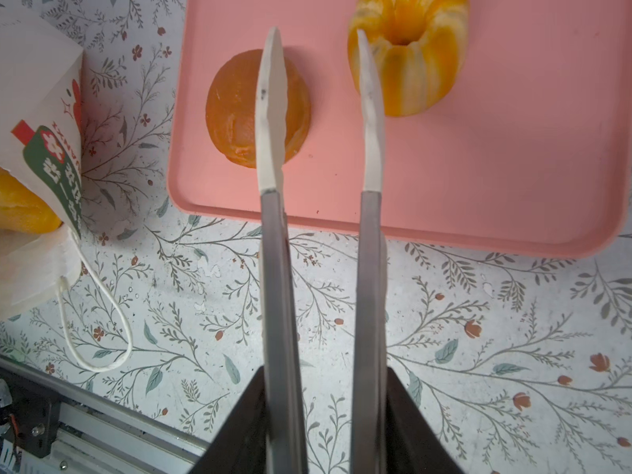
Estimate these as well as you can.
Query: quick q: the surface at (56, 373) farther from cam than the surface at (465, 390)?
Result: yep
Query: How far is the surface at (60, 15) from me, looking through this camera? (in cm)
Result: 35.9
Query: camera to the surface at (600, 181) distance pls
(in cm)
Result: 17.6
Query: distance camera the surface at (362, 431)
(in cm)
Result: 7.2
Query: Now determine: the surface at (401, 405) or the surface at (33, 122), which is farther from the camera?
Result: surface at (33, 122)
